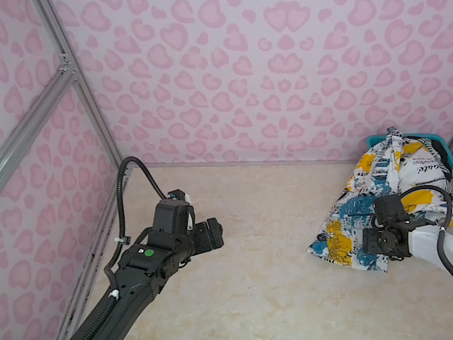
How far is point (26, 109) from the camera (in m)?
0.80
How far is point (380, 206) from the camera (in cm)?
76.7
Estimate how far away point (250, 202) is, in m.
1.12
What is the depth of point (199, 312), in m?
0.89
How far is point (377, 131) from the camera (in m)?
1.17
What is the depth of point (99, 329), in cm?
45.4
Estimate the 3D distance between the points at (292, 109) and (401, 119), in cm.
36.5
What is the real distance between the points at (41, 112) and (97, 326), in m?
0.59
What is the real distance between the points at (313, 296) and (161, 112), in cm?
73.7
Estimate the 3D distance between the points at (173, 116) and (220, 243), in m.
0.56
